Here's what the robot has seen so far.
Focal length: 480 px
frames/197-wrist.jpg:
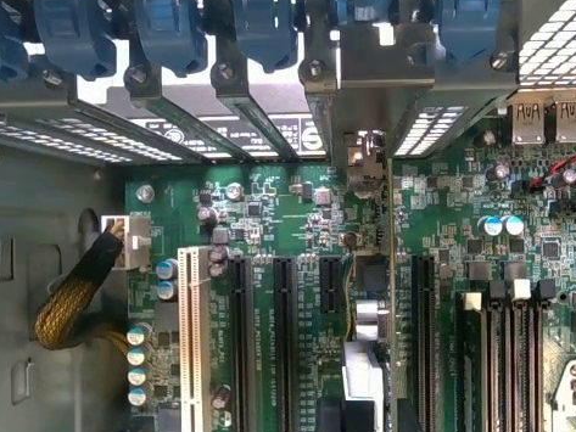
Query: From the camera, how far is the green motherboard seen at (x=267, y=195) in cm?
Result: 22.3 centimeters
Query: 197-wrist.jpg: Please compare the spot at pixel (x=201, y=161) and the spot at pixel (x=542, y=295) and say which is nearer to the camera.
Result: the spot at pixel (x=542, y=295)
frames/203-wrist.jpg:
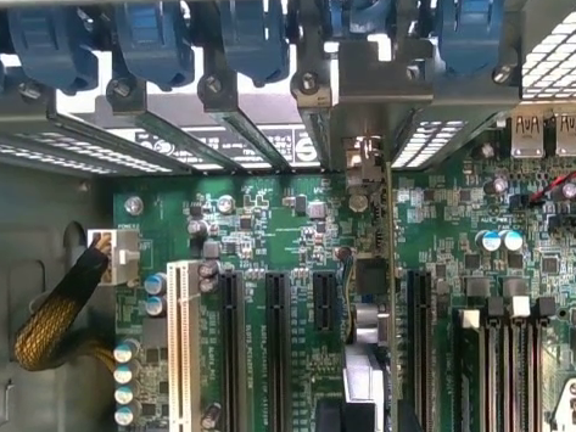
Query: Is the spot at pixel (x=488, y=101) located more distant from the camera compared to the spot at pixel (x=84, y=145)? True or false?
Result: false
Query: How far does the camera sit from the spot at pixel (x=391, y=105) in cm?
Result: 10.4 centimeters
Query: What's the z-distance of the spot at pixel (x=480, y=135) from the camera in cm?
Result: 19.8 centimeters
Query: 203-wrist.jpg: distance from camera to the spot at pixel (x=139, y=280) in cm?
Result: 22.1 centimeters
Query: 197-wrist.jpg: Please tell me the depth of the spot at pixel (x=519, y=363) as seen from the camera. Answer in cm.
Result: 20.2 centimeters
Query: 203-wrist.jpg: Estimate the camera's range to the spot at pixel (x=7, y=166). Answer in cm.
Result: 16.9 centimeters
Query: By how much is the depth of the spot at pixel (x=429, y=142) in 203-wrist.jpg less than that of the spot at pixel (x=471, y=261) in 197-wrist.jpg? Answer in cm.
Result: 6.4 centimeters
